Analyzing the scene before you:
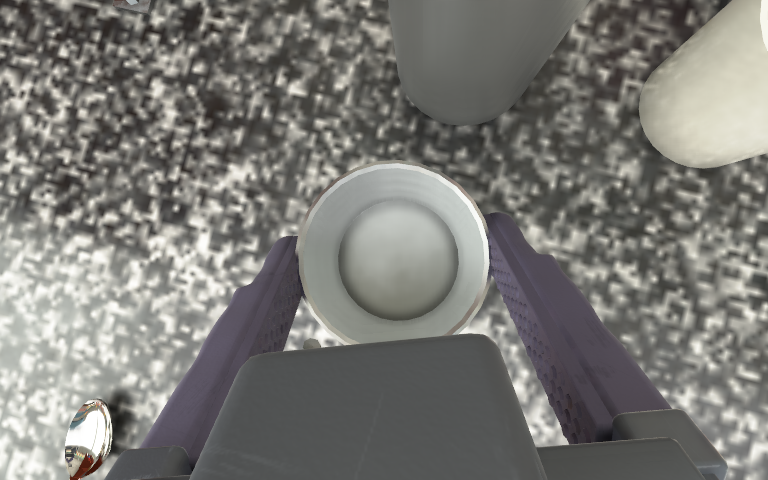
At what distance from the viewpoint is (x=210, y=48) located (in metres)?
0.266

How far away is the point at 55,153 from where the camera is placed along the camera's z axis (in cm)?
26.9

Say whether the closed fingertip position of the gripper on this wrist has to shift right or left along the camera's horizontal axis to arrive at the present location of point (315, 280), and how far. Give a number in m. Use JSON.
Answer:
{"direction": "left", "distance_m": 0.031}

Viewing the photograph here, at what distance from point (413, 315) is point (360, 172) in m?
0.084

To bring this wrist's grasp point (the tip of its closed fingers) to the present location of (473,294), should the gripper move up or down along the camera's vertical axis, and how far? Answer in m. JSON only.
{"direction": "down", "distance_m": 0.019}

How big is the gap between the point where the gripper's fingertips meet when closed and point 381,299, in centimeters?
4.8

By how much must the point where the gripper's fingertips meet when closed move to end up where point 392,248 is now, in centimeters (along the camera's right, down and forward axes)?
(0.1, 0.3, 4.0)

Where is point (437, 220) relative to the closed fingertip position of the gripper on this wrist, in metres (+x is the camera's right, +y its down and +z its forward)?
(0.023, -0.011, 0.039)

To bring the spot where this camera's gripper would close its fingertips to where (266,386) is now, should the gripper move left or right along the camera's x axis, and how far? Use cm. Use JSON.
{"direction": "left", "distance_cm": 1.6}

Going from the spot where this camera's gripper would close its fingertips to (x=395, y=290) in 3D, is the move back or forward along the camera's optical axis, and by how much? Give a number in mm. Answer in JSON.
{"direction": "forward", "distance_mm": 38}

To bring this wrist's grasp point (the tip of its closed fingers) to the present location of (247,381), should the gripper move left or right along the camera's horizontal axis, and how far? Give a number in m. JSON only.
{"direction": "left", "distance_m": 0.019}

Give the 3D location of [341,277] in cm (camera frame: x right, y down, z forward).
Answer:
(-2.1, 1.9, 20.9)

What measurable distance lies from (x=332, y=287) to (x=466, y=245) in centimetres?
6.2

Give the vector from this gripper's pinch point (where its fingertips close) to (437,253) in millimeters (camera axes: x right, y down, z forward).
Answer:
(23, 5, 38)

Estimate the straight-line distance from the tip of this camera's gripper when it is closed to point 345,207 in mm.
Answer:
29

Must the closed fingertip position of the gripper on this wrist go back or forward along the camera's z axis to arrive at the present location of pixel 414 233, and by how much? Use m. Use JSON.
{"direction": "forward", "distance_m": 0.039}

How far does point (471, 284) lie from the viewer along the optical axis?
0.165 metres

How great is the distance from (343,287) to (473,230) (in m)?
0.076

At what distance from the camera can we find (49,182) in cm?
26.8

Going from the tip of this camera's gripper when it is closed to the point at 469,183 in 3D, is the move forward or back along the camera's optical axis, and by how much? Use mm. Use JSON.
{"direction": "forward", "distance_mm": 81}
